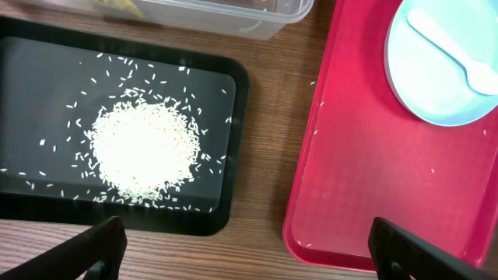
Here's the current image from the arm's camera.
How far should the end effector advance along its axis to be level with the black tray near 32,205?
140 millimetres.

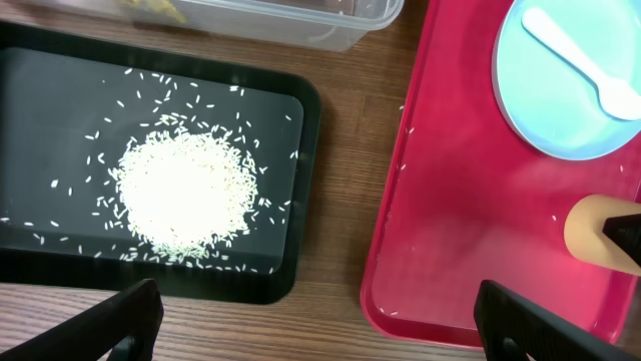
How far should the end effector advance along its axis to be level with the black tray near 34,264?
140 millimetres.

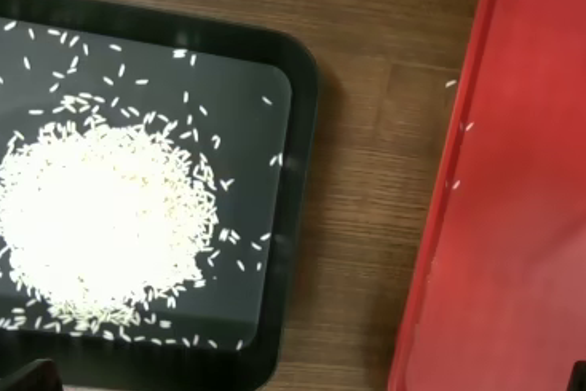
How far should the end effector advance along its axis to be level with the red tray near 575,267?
205 millimetres.

